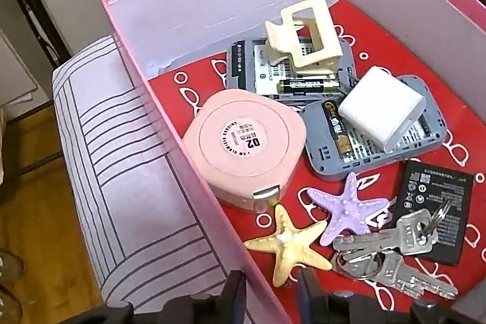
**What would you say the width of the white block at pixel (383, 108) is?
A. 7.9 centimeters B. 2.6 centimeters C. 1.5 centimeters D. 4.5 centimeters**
D

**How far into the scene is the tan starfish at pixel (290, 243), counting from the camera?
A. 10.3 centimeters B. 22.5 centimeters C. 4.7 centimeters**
B

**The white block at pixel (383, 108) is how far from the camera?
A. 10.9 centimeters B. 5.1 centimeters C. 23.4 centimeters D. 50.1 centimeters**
C

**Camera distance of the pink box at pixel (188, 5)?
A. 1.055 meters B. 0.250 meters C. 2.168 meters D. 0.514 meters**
B

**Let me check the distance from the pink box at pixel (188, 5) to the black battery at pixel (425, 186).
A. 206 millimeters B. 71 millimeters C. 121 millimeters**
A

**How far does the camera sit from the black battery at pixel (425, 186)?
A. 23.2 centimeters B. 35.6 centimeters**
A

